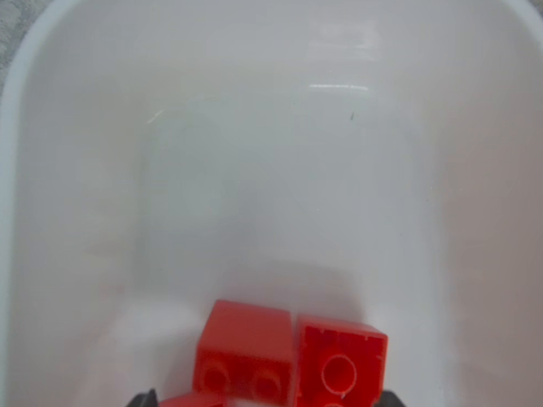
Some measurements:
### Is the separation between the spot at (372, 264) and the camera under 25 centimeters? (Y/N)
Y.

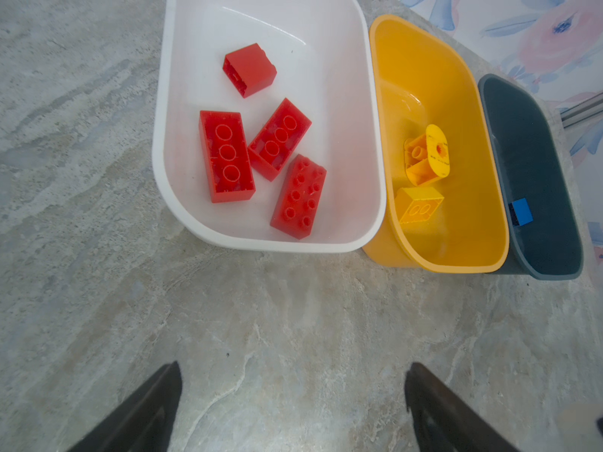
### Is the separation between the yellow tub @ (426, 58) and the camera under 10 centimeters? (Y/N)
N.

